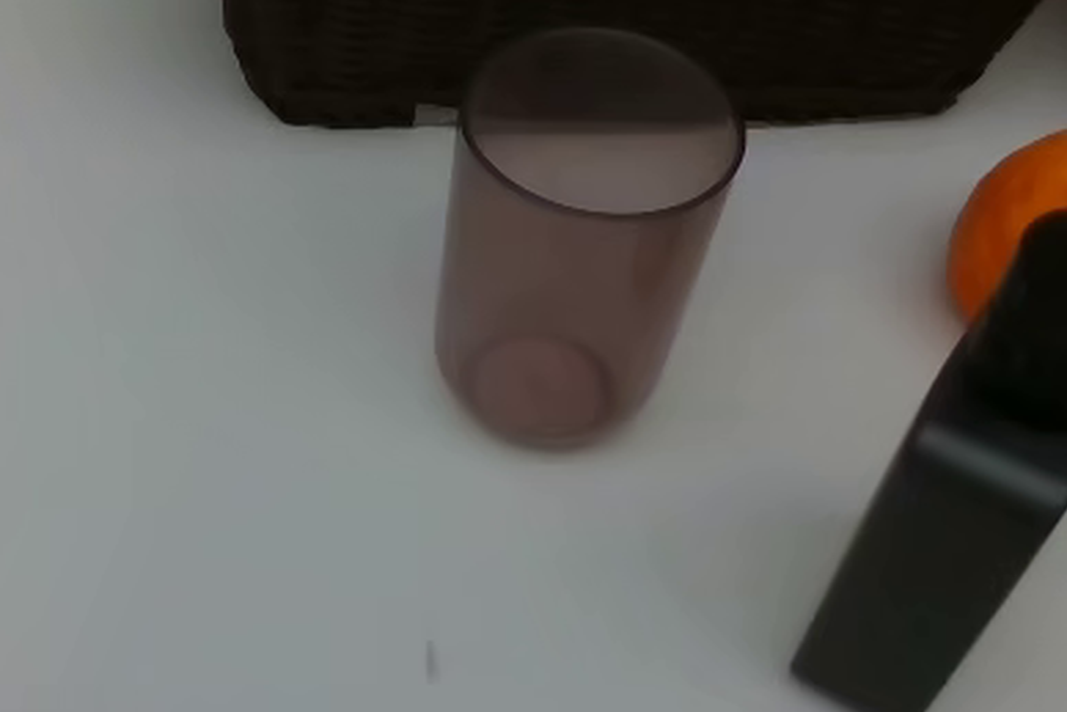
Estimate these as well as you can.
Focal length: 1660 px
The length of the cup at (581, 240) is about 11.2 centimetres.
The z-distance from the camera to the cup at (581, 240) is 38.5 centimetres.
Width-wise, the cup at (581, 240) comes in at 6.5 centimetres.
